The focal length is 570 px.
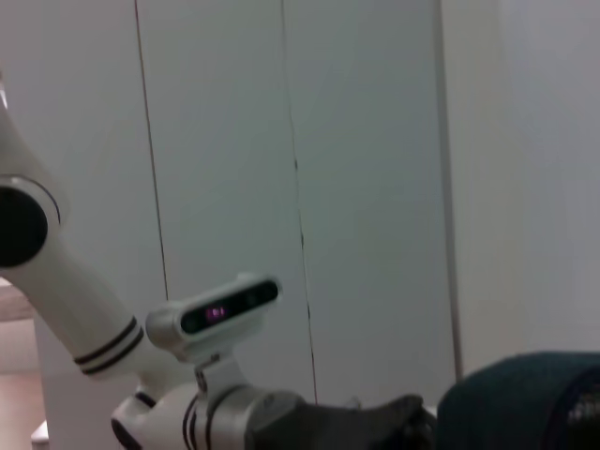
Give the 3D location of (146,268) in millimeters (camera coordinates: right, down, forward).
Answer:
(-360, 95, 1286)

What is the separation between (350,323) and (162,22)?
0.76m

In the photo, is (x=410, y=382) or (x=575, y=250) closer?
(x=575, y=250)

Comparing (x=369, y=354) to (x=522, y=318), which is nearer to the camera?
(x=522, y=318)

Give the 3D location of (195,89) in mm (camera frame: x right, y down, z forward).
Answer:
(-235, -291, 1208)

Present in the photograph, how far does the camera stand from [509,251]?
995 millimetres

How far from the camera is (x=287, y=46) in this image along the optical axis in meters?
1.19

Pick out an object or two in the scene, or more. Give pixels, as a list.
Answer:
- bag (525, 404)

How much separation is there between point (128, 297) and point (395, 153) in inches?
26.69

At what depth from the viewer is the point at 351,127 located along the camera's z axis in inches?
47.59

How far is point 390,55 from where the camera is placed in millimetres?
1184

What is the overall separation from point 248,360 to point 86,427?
0.41m

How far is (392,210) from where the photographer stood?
4.053 ft

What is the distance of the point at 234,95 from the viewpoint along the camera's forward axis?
3.956 ft

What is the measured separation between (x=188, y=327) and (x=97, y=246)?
1000 mm

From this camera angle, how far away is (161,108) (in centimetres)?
121.8

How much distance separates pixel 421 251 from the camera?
1.25 m

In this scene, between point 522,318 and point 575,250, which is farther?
point 522,318
